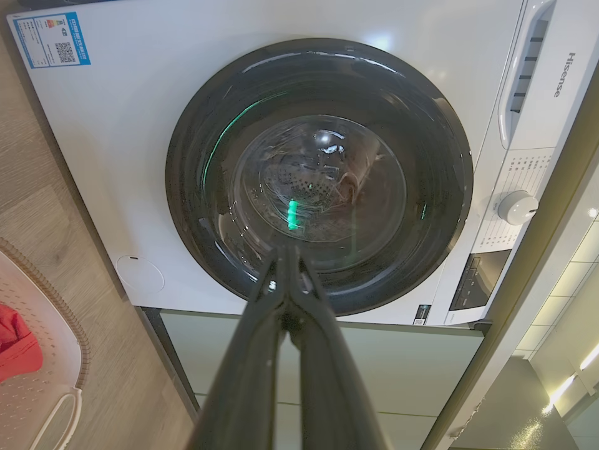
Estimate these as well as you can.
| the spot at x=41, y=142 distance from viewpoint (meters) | 0.50 |
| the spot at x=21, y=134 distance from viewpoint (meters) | 0.47 |
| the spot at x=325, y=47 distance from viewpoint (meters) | 0.36 |
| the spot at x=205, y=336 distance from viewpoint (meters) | 0.80 |
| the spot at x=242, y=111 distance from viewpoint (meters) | 0.43 |
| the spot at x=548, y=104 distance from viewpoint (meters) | 0.39 |
